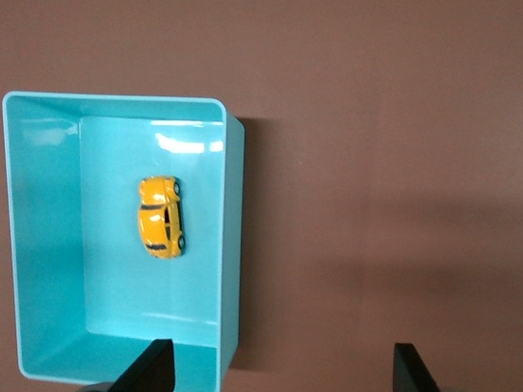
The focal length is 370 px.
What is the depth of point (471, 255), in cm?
45.4
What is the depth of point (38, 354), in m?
0.449
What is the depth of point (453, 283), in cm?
46.1
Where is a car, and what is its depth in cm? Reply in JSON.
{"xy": [162, 218], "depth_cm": 45.1}
